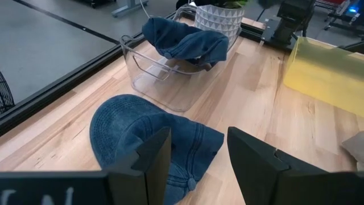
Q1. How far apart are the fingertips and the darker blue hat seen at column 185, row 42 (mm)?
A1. 259 mm

